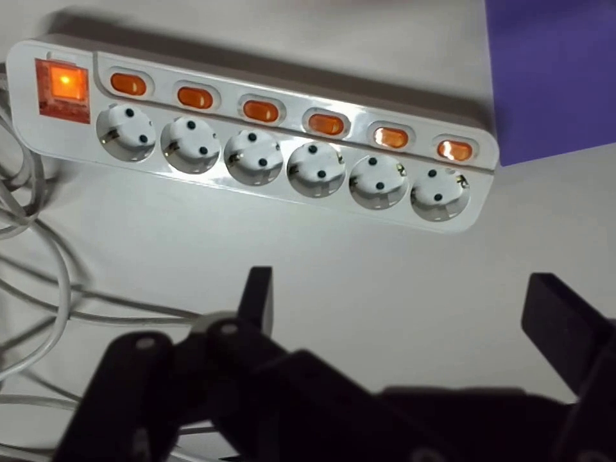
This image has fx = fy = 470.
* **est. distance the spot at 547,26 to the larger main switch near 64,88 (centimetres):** 30.5
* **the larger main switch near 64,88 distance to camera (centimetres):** 29.6
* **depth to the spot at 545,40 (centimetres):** 29.9
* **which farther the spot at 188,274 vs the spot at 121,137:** spot at 188,274
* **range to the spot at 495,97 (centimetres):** 31.8
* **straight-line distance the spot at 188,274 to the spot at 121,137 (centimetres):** 13.0
